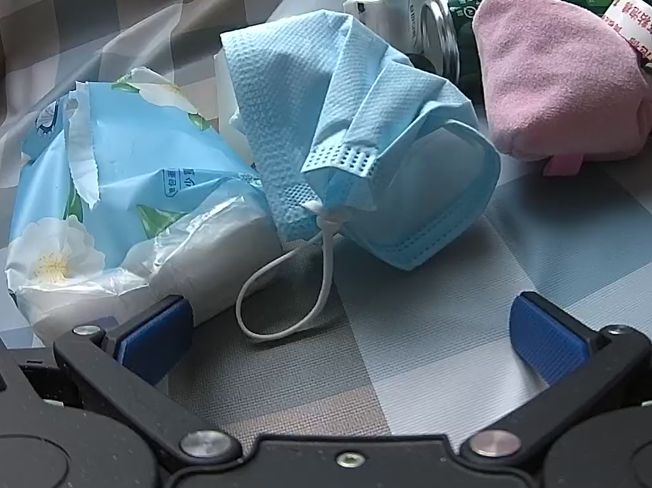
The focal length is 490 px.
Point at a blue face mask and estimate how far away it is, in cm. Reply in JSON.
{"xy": [368, 147], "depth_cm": 13.8}
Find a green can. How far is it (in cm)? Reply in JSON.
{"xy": [448, 38], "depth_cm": 23.2}
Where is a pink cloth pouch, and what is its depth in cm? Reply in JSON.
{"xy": [569, 94], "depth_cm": 16.3}
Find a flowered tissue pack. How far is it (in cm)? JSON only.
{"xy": [138, 206], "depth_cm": 14.4}
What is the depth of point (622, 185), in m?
0.18
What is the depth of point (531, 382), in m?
0.13
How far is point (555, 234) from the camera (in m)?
0.17
